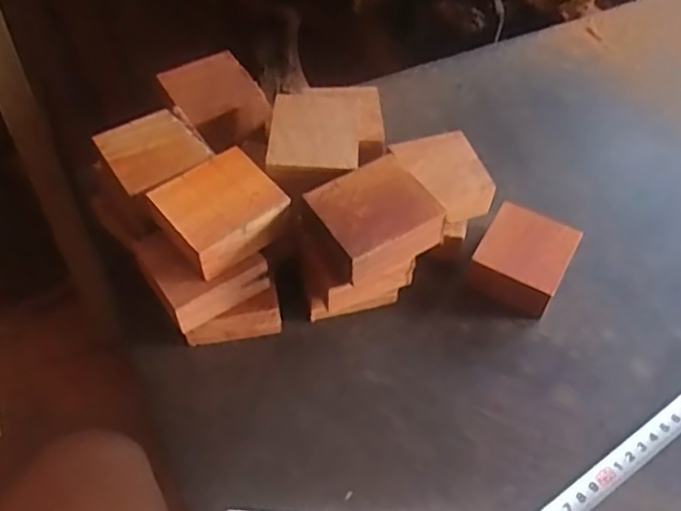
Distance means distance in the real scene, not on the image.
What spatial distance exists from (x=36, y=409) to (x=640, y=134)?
115.9cm

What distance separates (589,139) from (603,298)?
0.498 ft

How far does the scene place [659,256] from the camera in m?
0.450

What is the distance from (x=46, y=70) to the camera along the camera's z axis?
1317 millimetres

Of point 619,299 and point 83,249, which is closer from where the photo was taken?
point 619,299

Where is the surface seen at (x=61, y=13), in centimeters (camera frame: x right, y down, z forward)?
(-54.2, -47.1, 126.6)

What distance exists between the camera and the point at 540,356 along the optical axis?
0.405 metres

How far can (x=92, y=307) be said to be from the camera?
4.225ft

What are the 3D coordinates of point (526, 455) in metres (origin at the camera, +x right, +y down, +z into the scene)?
(0.104, 0.112, 0.365)

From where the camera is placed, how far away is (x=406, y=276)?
392 millimetres

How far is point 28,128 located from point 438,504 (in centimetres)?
97.9

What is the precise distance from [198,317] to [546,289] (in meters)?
0.210

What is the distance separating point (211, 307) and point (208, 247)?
4.2cm

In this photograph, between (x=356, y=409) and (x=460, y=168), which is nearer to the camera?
(x=356, y=409)

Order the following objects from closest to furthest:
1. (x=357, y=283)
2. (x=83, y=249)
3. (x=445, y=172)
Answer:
(x=357, y=283), (x=445, y=172), (x=83, y=249)

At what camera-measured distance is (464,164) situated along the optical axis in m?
0.424

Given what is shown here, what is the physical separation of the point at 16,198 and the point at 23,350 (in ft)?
1.011

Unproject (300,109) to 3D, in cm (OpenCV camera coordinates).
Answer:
(-2.5, -9.3, 41.6)

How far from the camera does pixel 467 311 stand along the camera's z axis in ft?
1.394

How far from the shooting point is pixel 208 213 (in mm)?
361

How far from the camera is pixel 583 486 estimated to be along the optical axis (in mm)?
358

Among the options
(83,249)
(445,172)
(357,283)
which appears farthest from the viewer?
(83,249)
